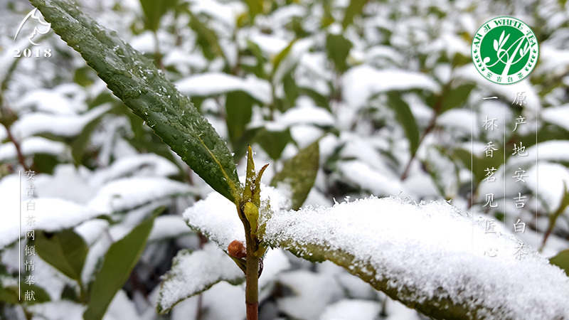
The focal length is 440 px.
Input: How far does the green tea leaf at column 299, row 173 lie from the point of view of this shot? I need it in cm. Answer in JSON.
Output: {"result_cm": 17.4}
